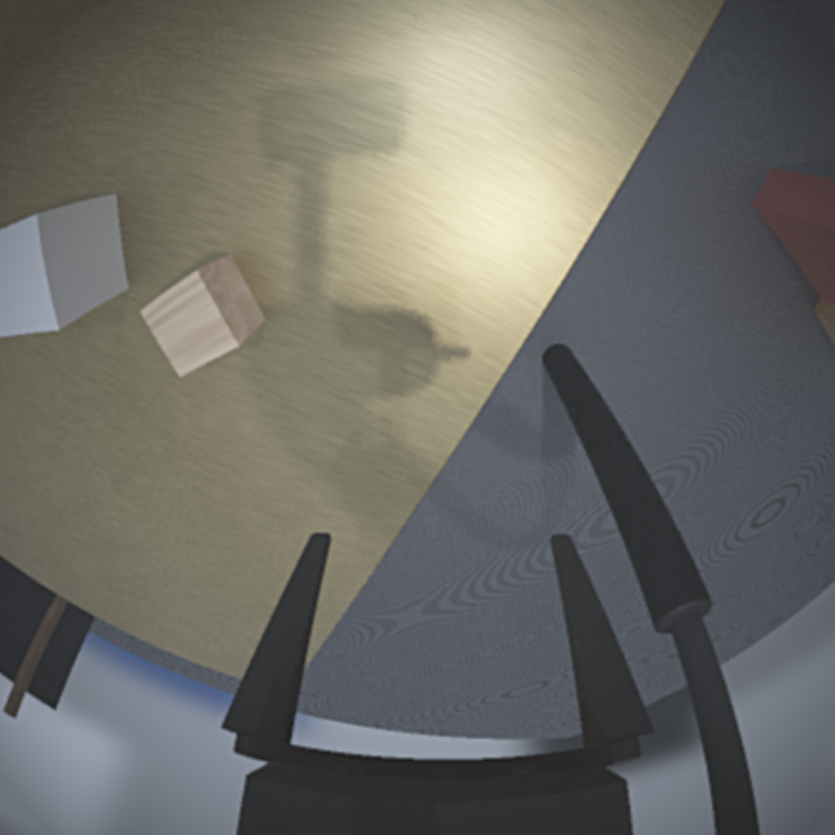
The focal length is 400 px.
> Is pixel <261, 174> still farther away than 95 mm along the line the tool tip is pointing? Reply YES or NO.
YES.
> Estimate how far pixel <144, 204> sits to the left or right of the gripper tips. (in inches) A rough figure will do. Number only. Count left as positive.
7
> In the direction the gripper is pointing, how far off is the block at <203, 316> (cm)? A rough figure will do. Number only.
10
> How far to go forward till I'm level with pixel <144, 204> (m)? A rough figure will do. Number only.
0.14
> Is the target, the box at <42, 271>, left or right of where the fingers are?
left
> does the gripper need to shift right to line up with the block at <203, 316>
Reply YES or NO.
NO.
